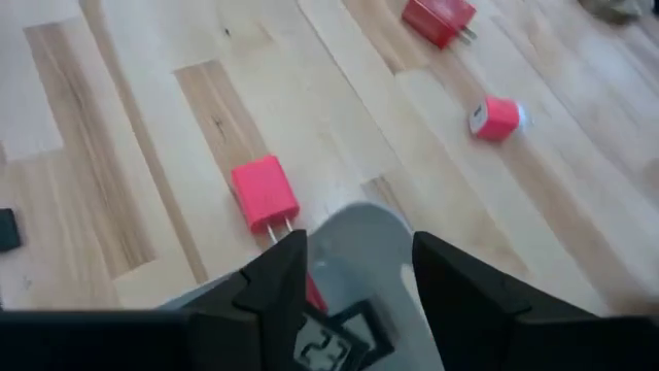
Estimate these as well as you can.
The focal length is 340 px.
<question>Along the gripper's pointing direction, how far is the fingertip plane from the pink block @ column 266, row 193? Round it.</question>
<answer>0.10 meters</answer>
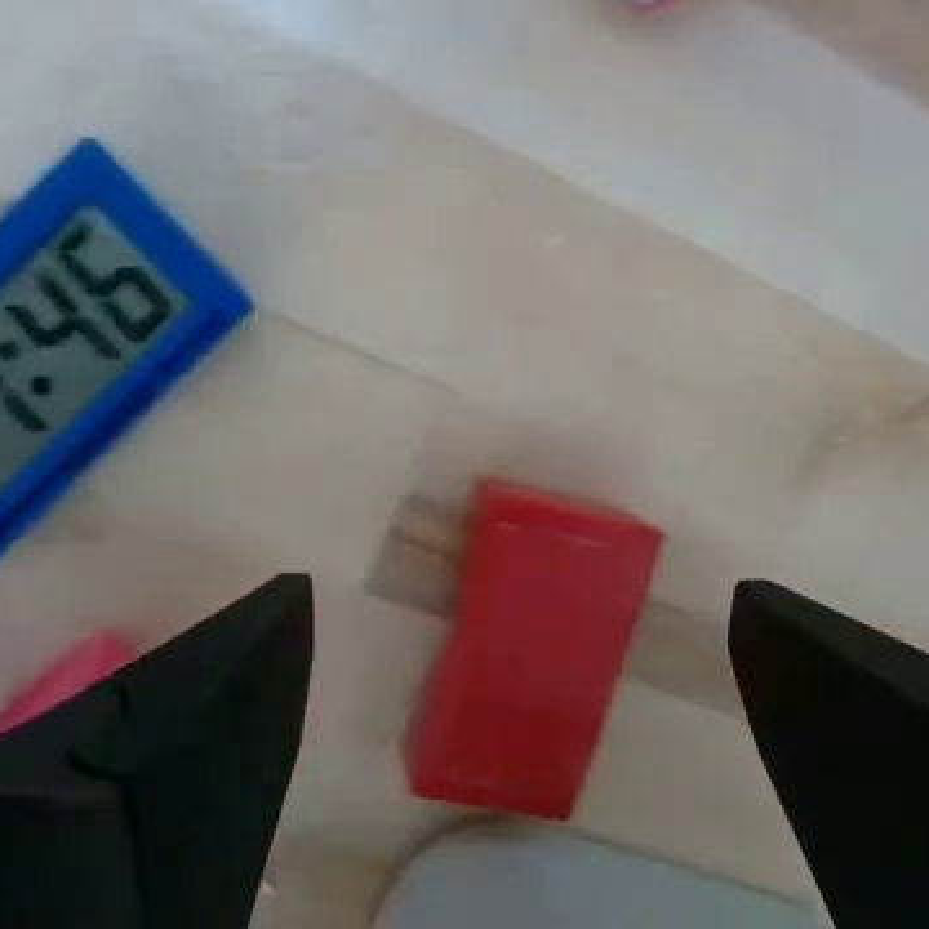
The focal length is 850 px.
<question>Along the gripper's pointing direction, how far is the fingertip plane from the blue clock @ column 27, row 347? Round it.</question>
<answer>0.03 meters</answer>
